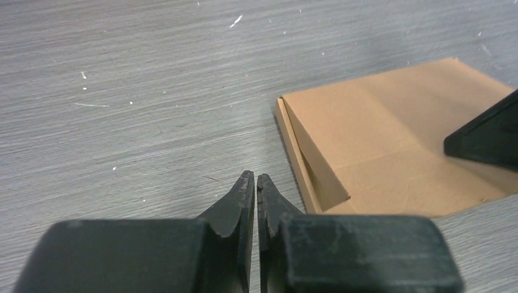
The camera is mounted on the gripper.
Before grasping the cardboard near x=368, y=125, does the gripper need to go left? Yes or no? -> no
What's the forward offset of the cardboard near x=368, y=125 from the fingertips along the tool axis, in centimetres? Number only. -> 6.6
